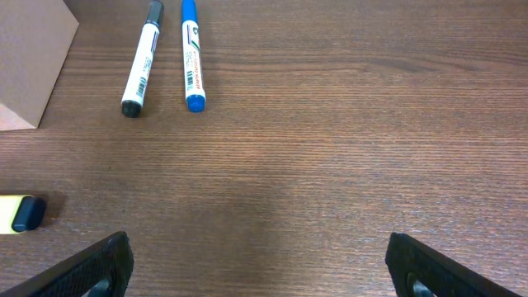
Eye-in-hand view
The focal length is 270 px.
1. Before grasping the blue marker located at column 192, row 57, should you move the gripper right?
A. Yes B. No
B
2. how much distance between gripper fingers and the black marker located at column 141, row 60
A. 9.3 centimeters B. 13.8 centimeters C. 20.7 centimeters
C
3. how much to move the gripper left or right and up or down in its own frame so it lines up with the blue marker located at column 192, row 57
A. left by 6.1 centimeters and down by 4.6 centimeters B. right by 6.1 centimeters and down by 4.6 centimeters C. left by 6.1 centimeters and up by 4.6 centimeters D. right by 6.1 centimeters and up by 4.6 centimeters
C
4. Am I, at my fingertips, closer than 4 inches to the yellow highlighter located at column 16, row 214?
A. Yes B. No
B
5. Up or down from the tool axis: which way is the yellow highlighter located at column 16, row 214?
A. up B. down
B
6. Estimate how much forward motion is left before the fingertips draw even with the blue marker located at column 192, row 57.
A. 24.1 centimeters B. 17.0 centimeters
B
